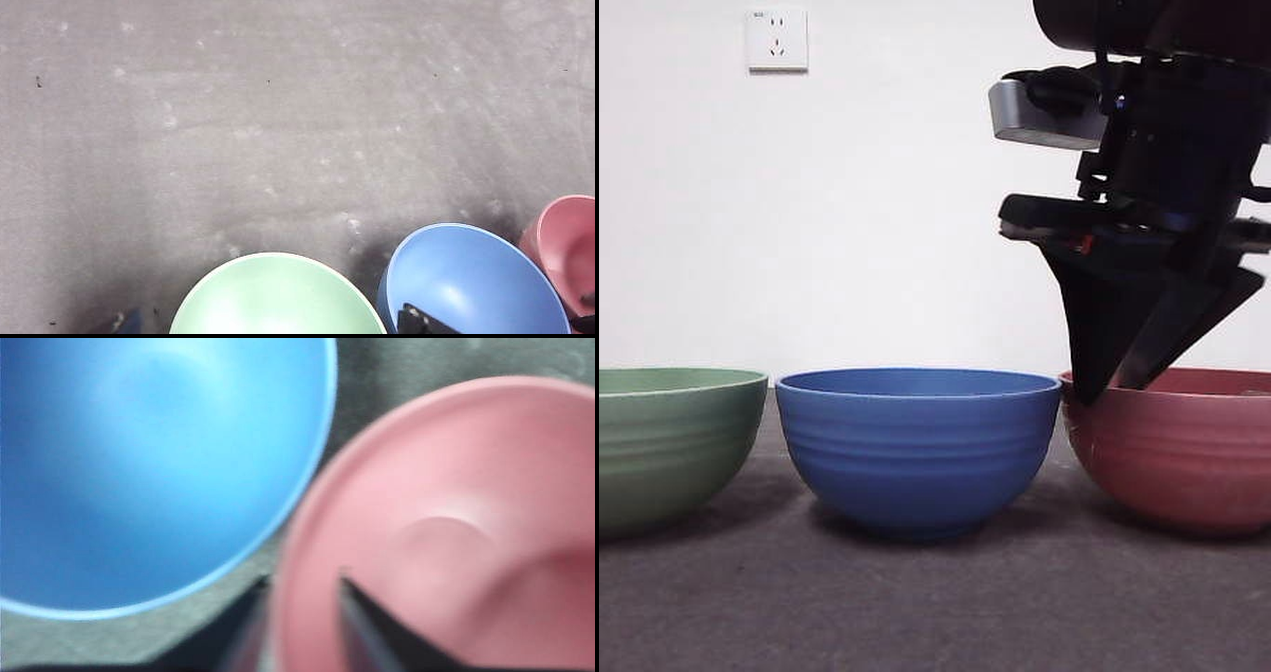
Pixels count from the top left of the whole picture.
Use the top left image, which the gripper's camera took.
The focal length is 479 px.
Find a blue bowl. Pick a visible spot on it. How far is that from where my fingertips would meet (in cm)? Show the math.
Where the fingertips would meet: pixel (271, 322), depth ~ 13.3 cm
Blue bowl: pixel (475, 296), depth ~ 42.2 cm
Forward = object depth - fingertip depth = 42.2 - 13.3 = 28.9 cm
Right of the fingertips ~ 17.9 cm
Down from the fingertips ~ 3.6 cm
Straight-line distance = sqrt(forward**2 + right**2 + down**2) = sqrt(28.9**2 + 17.9**2 + 3.6**2) = 34.2 cm
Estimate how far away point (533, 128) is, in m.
0.605
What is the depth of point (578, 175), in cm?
57.6
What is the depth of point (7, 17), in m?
0.514
